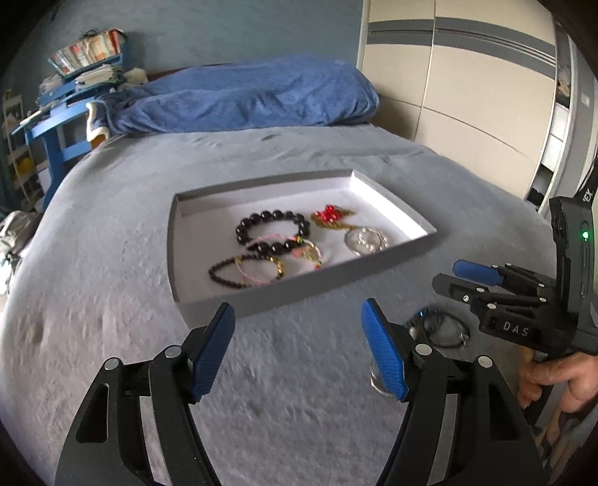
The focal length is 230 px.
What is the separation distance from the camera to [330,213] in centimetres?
30.2

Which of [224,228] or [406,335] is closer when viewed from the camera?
[406,335]

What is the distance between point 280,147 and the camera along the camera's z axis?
581mm

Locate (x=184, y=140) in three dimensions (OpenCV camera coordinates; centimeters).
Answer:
(-39.1, -36.4, 65.3)

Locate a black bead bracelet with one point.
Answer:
[273, 232]

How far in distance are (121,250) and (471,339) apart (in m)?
0.411

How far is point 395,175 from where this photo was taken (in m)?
0.484

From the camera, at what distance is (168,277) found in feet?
0.527

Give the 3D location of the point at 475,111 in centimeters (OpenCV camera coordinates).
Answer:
(101.1, -77.7, 85.7)

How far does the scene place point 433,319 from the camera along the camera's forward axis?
0.189 metres

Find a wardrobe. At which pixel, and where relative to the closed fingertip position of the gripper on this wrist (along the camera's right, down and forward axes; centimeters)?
[467,94], offset (99.0, -93.4, 71.7)

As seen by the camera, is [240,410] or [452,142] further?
[452,142]

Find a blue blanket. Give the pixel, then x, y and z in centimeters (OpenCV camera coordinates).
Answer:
(243, 97), at (-24.0, -64.3, 82.2)

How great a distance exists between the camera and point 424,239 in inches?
9.46

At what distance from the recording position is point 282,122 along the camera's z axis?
89.4 cm

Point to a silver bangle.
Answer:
[366, 241]

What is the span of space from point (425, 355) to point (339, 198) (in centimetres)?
31.1

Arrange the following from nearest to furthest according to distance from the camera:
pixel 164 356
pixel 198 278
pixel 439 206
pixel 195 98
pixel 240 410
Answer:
pixel 164 356 → pixel 240 410 → pixel 198 278 → pixel 439 206 → pixel 195 98

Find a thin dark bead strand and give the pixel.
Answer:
[224,275]

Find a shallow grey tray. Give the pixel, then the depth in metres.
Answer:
(299, 288), 0.189 metres

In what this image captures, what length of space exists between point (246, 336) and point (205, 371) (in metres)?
0.105

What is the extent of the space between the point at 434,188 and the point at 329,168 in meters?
0.251

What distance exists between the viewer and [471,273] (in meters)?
0.189
